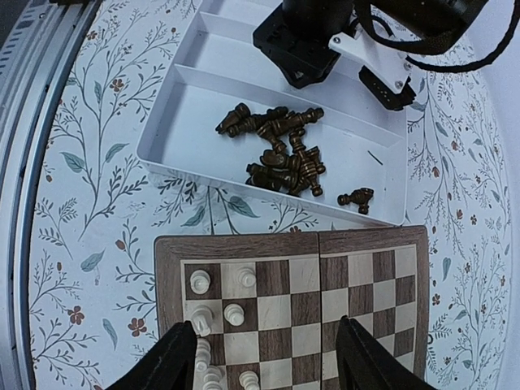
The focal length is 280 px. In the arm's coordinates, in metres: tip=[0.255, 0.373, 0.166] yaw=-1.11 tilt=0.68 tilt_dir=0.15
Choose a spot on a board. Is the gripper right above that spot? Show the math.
Board: at (317, 279)
Going straight down, the gripper lands at: (227, 287)
Gap right in the image ≈ 0.080 m
Gap up in the image ≈ 0.002 m
Image right, in the arm's axes = (cos(yaw), sin(yaw)) = (cos(-1.11), sin(-1.11)) = (0.445, -0.896)
Image up, in the arm's axes = (-sin(yaw), cos(yaw)) = (0.896, 0.445)
Move = gap right × image right + gap up × image up = 0.080 × (0.445, -0.896) + 0.002 × (0.896, 0.445) = (0.037, -0.071) m
New position = tip + move = (0.255, 0.373) + (0.037, -0.071) = (0.292, 0.302) m
Length of the move = √(0.037² + (-0.071)²) = 0.080 m
Lined up (within 0.02 m)? 0.080 ≥ 0.02, so no
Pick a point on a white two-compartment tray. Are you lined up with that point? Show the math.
White two-compartment tray: at (228, 83)
Going straight down, the gripper lands at: (227, 287)
Gap right in the image ≈ 0.002 m
Gap up in the image ≈ 0.190 m
Image right, in the arm's axes = (cos(yaw), sin(yaw)) = (cos(-1.11), sin(-1.11)) = (0.445, -0.896)
Image up, in the arm's axes = (-sin(yaw), cos(yaw)) = (0.896, 0.445)
Move = gap right × image right + gap up × image up = 0.002 × (0.445, -0.896) + 0.190 × (0.896, 0.445) = (0.171, 0.083) m
New position = tip + move = (0.255, 0.373) + (0.171, 0.083) = (0.426, 0.456) m
Length of the move = √(0.171² + 0.083²) = 0.190 m
Lined up (within 0.02 m)? 0.190 ≥ 0.02, so no
